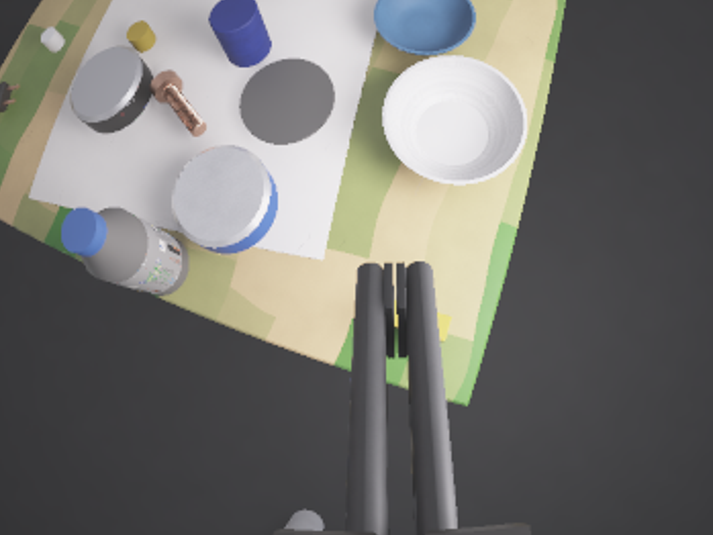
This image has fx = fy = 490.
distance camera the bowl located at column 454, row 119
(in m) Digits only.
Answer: 0.396
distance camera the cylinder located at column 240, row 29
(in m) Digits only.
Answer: 0.368
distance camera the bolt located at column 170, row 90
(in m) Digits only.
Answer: 0.402
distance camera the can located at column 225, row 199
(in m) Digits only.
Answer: 0.365
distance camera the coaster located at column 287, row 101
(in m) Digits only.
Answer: 0.410
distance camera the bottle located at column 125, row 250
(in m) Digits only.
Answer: 0.304
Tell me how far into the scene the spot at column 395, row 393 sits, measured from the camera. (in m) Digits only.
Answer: 1.234
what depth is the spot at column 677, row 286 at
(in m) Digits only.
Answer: 1.202
